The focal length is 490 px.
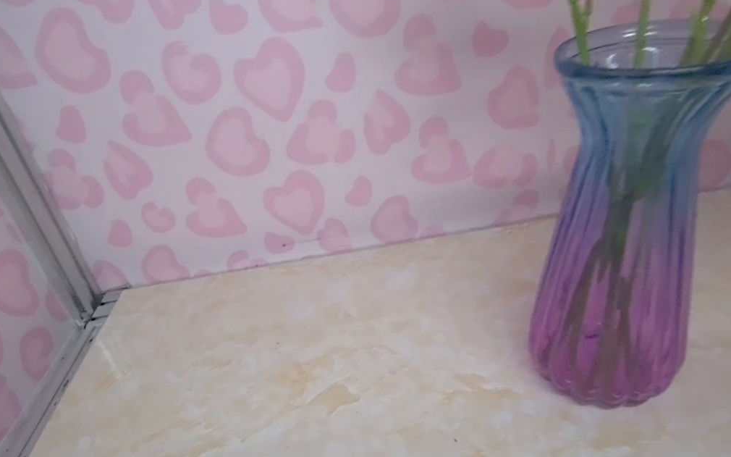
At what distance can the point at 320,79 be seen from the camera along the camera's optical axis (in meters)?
0.54

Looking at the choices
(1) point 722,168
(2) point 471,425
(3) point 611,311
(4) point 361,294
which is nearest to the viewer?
(3) point 611,311

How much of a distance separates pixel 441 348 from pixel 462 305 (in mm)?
61

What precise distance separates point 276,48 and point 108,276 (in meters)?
0.35

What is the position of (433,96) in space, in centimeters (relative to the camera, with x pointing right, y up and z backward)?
(7.3, 12.9, -55.8)

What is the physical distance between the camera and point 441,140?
0.58 m

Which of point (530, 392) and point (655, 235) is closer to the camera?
point (655, 235)

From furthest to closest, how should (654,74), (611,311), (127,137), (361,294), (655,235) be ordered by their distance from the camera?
(127,137) > (361,294) > (611,311) > (655,235) > (654,74)

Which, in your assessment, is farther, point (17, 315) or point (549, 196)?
point (549, 196)

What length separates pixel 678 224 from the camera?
294mm

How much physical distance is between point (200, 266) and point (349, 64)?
0.30 m

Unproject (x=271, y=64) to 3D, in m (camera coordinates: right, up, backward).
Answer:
(-0.099, 0.155, -0.534)

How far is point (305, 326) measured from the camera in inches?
18.74

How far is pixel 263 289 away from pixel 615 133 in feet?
1.27

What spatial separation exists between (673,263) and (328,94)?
37.1cm

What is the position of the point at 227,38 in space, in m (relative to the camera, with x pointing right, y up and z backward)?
(-0.140, 0.175, -0.522)

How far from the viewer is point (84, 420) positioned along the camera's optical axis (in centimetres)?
40.9

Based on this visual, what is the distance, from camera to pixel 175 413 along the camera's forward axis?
0.40 m

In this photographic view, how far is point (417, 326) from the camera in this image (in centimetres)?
45.0

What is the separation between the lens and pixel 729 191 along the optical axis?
0.58 metres

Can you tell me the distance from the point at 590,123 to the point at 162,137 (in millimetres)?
446

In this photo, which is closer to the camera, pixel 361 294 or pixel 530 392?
pixel 530 392

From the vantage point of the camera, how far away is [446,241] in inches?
22.62
